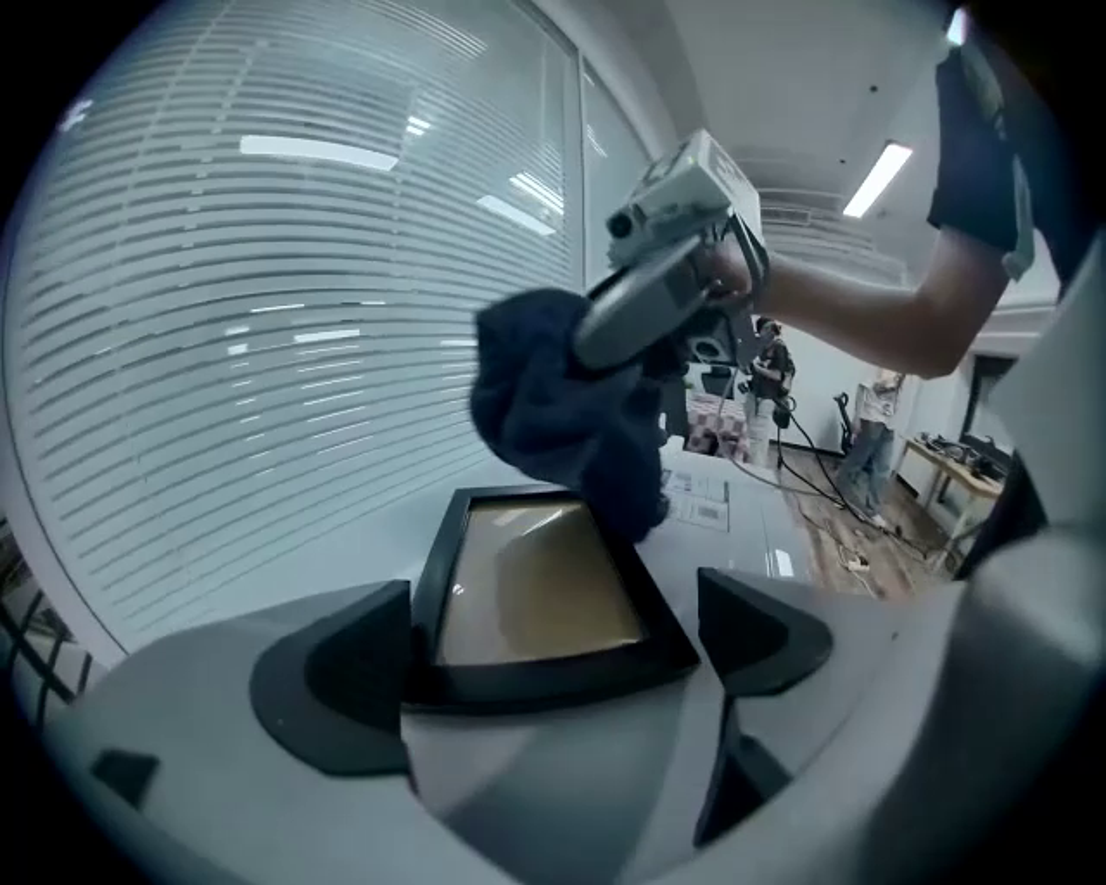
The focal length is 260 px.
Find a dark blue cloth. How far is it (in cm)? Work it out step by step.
Position in the image: (581, 431)
Edges: (514, 465), (631, 365)
Apparent span = √((631 - 514)² + (465 - 365)²) = 154 px
True span ≈ 7.8 cm
Depth = focal length × true span / apparent span = 260 × 7.8 / 154 = 13.2 cm
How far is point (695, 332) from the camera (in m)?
0.162
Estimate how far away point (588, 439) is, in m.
0.125
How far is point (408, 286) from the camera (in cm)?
32.7
